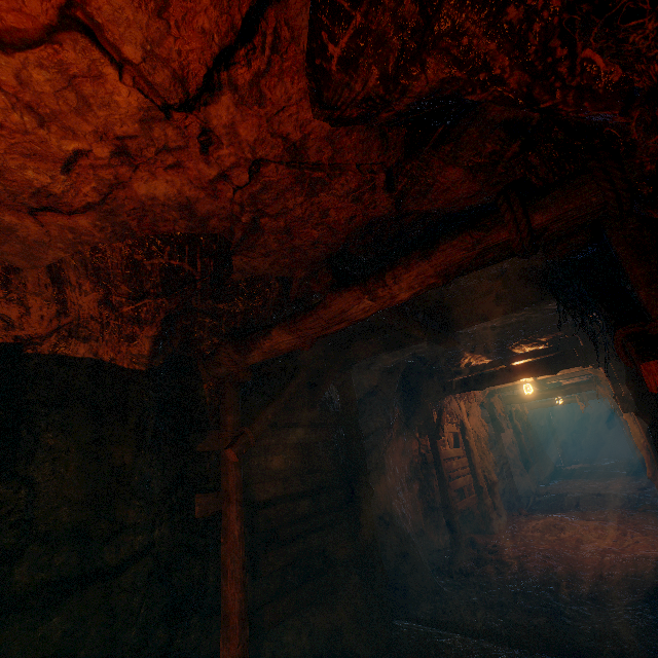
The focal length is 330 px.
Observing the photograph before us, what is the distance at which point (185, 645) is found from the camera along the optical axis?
12.1 ft

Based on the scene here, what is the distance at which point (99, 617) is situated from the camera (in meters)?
3.14

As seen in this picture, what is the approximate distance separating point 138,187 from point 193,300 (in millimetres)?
1487

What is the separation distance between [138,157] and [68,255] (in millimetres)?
1441

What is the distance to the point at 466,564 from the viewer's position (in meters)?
7.29

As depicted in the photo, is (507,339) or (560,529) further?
(560,529)

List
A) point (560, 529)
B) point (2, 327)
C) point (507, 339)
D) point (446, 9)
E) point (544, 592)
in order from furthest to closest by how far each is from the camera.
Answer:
point (560, 529) → point (507, 339) → point (544, 592) → point (2, 327) → point (446, 9)

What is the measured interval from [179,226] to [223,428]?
249 centimetres

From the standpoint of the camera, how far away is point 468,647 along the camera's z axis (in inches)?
173

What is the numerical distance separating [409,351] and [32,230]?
20.6ft

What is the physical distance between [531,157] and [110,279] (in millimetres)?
3572

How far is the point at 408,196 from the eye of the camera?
2605 mm

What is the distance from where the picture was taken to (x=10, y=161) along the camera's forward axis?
202 centimetres

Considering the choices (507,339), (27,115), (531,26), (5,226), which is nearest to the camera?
(531,26)

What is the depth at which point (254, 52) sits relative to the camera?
1687 mm

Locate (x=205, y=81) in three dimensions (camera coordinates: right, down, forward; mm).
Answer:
(-668, -1333, 1773)

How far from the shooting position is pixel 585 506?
11039 mm

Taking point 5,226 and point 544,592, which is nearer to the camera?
point 5,226

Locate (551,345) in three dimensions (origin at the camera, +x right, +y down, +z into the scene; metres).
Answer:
(5.24, 0.40, 7.75)

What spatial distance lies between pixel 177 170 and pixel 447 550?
9.97 m

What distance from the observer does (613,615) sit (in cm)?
465

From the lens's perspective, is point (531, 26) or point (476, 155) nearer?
point (531, 26)

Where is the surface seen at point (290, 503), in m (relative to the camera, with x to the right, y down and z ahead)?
(-0.55, 2.47, 4.66)
